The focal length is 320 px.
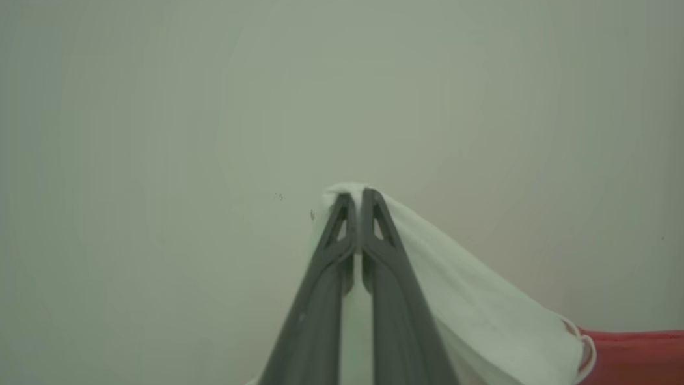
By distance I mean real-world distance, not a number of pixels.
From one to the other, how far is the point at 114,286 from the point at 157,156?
99 mm

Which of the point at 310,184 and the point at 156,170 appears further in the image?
the point at 310,184

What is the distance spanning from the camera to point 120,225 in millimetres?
231

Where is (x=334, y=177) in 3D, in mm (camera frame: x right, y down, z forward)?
(-6, -14, 286)

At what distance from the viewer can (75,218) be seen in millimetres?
222

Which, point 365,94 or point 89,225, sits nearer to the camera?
point 89,225

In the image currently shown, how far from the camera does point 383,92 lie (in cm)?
31.3

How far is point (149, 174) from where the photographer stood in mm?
239

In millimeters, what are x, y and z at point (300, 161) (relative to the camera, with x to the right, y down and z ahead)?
(-35, -28, 278)

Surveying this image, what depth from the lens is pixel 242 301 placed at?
25.7 cm

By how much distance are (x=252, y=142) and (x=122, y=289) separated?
14.6cm

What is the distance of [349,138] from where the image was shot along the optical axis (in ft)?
0.964

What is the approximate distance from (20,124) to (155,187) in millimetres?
98

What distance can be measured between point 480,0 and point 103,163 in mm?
462

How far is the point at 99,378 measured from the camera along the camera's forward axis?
22.2 cm

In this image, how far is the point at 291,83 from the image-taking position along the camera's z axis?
0.282 meters
